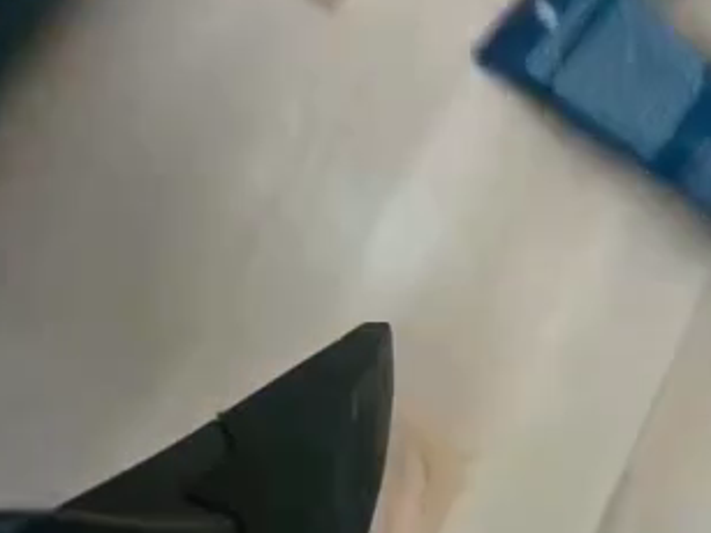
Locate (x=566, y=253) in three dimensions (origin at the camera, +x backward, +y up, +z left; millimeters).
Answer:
(-203, 3, -59)

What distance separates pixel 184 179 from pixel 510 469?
0.112 metres

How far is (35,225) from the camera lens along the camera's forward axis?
178 millimetres

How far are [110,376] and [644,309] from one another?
0.461 ft

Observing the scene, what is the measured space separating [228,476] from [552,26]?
162 millimetres

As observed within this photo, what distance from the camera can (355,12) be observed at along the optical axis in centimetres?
18.8

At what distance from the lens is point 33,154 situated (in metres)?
0.177

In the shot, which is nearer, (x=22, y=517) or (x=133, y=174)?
(x=22, y=517)

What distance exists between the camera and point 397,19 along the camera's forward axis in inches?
7.50

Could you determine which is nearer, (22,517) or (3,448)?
(22,517)

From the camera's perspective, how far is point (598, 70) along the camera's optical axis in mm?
192

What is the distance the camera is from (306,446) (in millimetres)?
73

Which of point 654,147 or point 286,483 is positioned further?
point 654,147

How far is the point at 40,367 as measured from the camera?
7.05 inches

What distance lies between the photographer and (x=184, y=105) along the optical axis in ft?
0.597

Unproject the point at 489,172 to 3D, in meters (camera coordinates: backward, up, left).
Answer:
(-0.197, 0.025, -0.036)

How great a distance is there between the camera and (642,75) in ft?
0.636

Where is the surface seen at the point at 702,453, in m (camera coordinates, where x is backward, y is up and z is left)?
(-0.214, -0.057, -0.104)

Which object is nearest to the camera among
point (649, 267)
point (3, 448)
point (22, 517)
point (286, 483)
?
point (22, 517)

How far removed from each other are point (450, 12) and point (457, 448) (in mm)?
115

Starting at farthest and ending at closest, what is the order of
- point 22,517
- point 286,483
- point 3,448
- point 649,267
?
point 649,267 > point 3,448 > point 286,483 > point 22,517

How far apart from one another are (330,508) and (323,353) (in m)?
0.022

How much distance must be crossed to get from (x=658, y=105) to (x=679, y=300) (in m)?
0.058
